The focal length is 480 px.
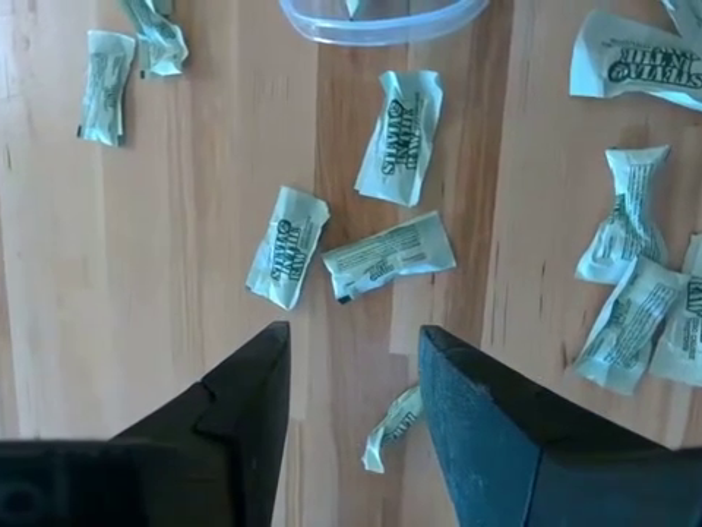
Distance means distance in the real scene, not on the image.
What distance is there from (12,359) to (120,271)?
12.2 cm

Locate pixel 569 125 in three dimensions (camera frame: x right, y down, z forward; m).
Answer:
(0.093, -0.059, 0.209)

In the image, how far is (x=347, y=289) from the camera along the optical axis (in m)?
0.239

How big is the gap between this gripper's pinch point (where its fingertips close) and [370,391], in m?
0.148

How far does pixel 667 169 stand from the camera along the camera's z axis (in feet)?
0.666

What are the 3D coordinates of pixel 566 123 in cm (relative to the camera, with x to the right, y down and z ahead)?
(9.2, -6.0, 21.0)

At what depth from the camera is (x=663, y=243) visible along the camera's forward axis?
0.206m

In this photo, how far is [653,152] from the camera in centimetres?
19.3

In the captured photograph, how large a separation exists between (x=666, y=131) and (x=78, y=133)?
301mm

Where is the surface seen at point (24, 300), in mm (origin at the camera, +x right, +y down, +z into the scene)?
(-223, 25, 305)

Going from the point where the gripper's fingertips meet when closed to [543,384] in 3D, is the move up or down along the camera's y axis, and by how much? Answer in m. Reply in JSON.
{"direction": "down", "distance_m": 0.037}

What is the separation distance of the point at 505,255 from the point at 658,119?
0.264ft

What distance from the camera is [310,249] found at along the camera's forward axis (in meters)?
0.242

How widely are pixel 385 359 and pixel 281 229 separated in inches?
3.38

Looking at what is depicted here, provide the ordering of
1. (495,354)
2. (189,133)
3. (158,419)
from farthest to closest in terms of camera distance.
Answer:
(189,133), (495,354), (158,419)

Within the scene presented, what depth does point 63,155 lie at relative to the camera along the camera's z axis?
0.917 feet

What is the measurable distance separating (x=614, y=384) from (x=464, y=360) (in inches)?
6.58

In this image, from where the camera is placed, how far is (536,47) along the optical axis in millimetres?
208

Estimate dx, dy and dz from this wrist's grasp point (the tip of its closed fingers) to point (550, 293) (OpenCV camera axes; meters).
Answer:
(0.088, -0.006, 0.111)

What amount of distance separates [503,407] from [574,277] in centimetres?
16.7

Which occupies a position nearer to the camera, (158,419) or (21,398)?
(158,419)

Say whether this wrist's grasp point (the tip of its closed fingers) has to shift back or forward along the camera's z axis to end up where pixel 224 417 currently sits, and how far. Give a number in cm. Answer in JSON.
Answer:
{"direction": "back", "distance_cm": 4.7}

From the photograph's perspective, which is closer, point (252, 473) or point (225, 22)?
point (252, 473)

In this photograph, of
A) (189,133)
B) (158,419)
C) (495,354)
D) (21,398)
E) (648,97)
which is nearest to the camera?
(158,419)

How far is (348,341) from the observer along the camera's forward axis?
24.9cm

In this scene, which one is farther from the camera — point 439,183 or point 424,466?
point 424,466

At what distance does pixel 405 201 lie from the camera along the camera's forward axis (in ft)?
0.750
